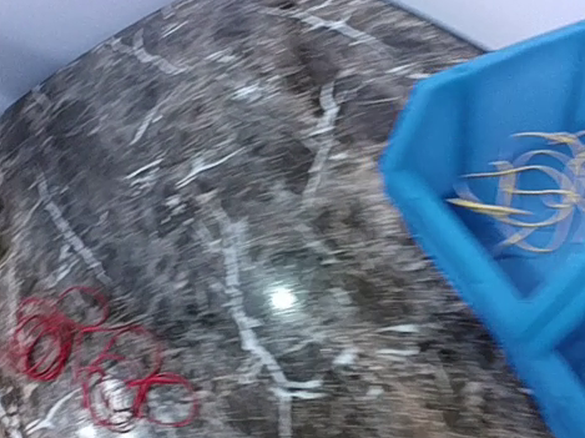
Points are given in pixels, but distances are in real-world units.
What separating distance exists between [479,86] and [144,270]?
0.996 ft

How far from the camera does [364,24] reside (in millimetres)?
510

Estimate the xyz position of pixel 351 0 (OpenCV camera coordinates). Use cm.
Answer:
(7.9, -31.5, 55.9)

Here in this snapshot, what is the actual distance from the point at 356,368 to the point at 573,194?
218 mm

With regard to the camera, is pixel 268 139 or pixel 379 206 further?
pixel 268 139

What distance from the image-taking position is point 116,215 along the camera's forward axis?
0.41 meters

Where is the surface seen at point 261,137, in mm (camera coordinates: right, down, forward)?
(-31, -80, 420)

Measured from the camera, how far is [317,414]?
25.7 centimetres

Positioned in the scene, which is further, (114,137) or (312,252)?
(114,137)

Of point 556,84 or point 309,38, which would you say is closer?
point 556,84

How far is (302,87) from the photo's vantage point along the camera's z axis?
17.85 inches

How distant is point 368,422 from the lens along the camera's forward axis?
0.25m

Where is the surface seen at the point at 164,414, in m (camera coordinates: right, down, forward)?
(-0.095, 0.140, 0.278)

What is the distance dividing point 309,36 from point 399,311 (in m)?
0.38

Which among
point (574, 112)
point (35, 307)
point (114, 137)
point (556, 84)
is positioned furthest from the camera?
point (114, 137)

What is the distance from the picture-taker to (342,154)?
382mm

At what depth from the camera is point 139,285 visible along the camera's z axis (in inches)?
13.79

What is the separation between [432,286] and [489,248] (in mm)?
51

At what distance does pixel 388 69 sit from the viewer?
0.44 m

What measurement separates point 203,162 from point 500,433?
34.9 cm

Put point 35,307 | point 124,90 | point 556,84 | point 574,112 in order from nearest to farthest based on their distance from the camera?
point 556,84 → point 574,112 → point 35,307 → point 124,90

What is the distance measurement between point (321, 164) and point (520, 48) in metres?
0.20

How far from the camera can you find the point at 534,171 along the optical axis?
31.2cm
